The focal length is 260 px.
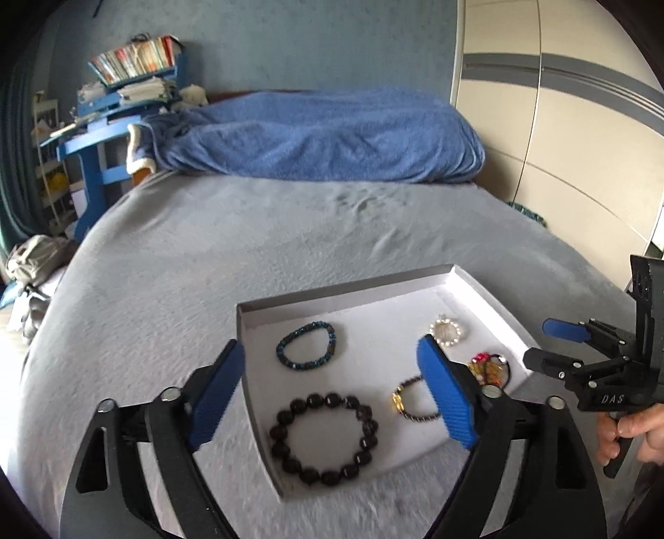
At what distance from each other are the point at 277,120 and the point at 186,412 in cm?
106.8

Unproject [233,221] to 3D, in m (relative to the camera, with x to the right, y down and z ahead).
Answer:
(-0.197, -0.105, 0.477)

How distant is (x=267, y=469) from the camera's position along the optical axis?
0.12 meters

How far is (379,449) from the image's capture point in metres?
0.17

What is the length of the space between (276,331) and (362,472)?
0.17 meters

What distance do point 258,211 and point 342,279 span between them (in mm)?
279

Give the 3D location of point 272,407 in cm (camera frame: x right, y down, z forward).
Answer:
(-5.1, 11.3, 19.3)

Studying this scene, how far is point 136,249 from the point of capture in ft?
1.19

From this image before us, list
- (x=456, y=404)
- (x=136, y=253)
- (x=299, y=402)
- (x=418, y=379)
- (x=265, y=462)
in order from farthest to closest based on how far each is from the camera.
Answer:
(x=136, y=253)
(x=418, y=379)
(x=299, y=402)
(x=265, y=462)
(x=456, y=404)

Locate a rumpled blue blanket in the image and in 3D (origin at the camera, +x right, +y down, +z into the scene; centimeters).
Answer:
(324, 137), at (-2.8, -47.4, 79.9)

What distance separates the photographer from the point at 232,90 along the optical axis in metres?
1.18

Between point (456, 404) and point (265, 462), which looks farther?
point (265, 462)

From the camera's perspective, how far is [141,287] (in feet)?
0.96

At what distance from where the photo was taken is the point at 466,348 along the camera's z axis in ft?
0.84

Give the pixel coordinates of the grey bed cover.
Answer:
(207, 265)

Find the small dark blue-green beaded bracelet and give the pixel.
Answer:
(306,345)

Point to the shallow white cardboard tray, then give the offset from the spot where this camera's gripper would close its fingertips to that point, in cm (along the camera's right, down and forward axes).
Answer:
[490, 299], offset (20.4, -0.2, 15.4)

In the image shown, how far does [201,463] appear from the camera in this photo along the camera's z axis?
0.14 metres

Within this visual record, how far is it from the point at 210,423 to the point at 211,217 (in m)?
0.50

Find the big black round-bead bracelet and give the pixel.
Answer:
(324, 439)

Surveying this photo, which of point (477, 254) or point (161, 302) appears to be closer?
point (161, 302)

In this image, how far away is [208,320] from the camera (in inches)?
10.57
